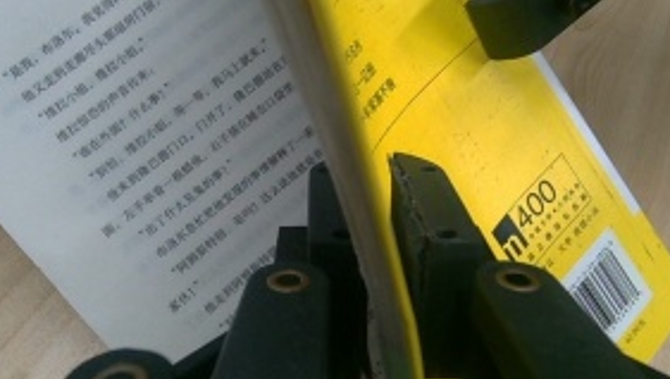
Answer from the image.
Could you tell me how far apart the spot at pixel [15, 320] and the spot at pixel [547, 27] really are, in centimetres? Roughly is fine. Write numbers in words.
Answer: seventeen centimetres
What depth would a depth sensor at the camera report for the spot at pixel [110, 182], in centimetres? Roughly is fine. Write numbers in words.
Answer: eleven centimetres
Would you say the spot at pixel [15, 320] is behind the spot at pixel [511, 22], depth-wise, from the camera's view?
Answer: yes
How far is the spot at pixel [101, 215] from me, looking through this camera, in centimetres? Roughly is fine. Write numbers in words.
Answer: eleven centimetres
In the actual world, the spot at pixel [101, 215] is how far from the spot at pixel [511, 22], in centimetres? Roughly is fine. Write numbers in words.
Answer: eleven centimetres
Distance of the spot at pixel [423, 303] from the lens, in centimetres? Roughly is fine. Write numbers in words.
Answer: seven centimetres
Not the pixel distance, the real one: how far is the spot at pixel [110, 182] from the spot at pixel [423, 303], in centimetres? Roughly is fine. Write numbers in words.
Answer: seven centimetres
